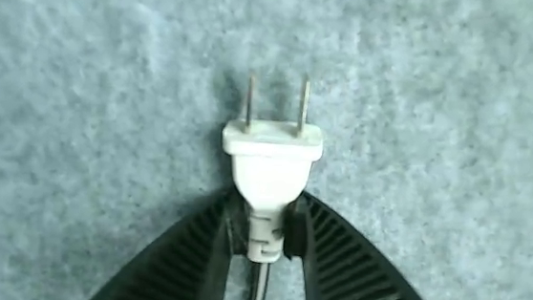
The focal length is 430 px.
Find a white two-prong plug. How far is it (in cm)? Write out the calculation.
Pixel: (275, 153)
Opposite edges: (233, 175), (320, 156)
Span in the image = √((320 - 233)² + (175 - 156)²) = 89 px
True span ≈ 2.1 cm
Depth = focal length · true span / span in the image = 430 · 2.1 / 89 = 10.1 cm
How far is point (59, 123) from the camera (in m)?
0.103
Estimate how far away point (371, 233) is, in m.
0.119
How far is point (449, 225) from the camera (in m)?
0.120
